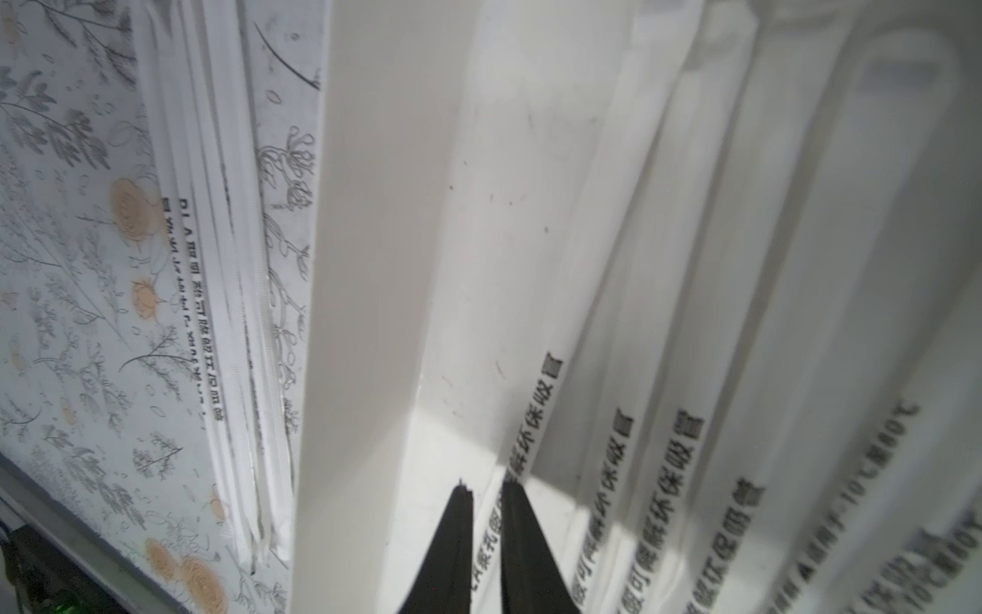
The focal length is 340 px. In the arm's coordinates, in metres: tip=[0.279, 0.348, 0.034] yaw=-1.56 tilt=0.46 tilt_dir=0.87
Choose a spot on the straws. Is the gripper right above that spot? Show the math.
Straws: pixel (605, 452)
Spot straight below the gripper: (505, 468)
Offset right in the image ≈ 0.029 m
Offset up in the image ≈ 0.013 m
Image right, in the arm's axes = (cos(yaw), sin(yaw)) = (cos(-1.56), sin(-1.56)) = (0.011, -1.000)
Image up, in the arm's axes = (-sin(yaw), cos(yaw)) = (1.000, 0.011)
Move = offset right × image right + offset up × image up = 0.029 × (0.011, -1.000) + 0.013 × (1.000, 0.011) = (0.013, -0.029) m
New position = tip + move = (0.279, 0.348) + (0.013, -0.029) = (0.292, 0.319) m
Length of the move = √(0.013² + (-0.029)²) = 0.032 m
Lined up (within 0.02 m)? 0.032 ≥ 0.02, so no
